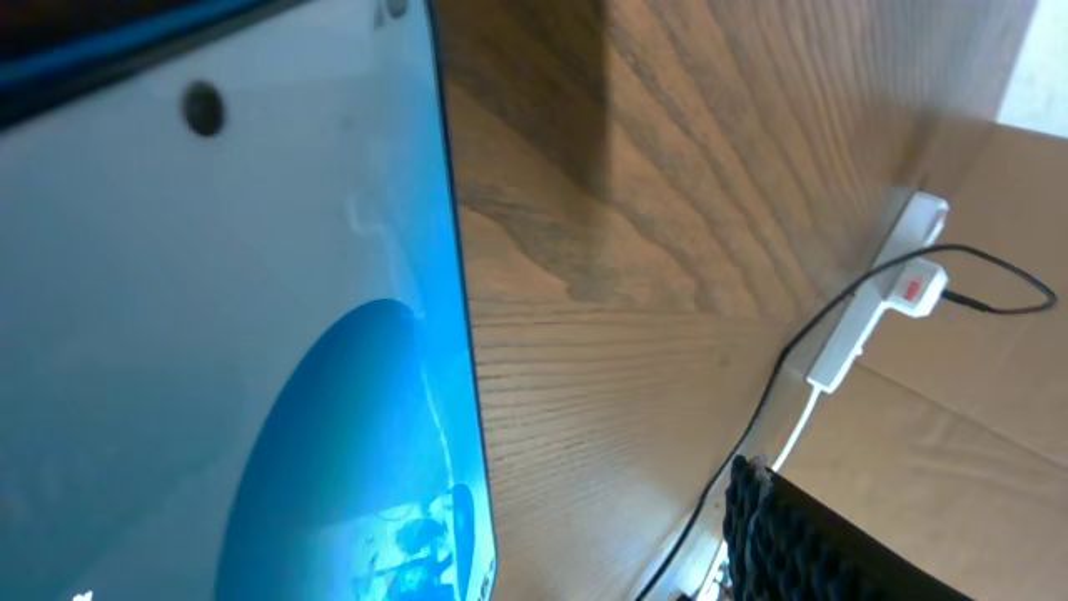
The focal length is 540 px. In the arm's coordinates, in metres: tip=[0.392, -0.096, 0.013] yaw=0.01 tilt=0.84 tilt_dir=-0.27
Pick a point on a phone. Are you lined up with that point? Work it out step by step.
Phone: pixel (242, 456)
Where the gripper would land if it went straight down: (472, 440)
Offset right in the picture ≈ -0.035 m
Offset up in the picture ≈ 0.031 m (as if seen from straight overhead; perspective puts the point's pixel below the landing spot)
Picture right, in the arm's axes = (cos(yaw), sin(yaw)) = (cos(0.01), sin(0.01)) = (1.000, 0.010)
Picture up, in the arm's axes = (-sin(yaw), cos(yaw)) = (-0.010, 1.000)
Move = offset right · picture right + offset up · picture up = -0.035 · (1.000, 0.010) + 0.031 · (-0.010, 1.000) = (-0.035, 0.031) m
New position = tip + move = (0.392, -0.096) + (-0.035, 0.031) = (0.357, -0.065) m
Length of the move = √((-0.035)² + 0.031²) = 0.047 m
Lined up (within 0.02 m)? 0.047 ≥ 0.02, so no
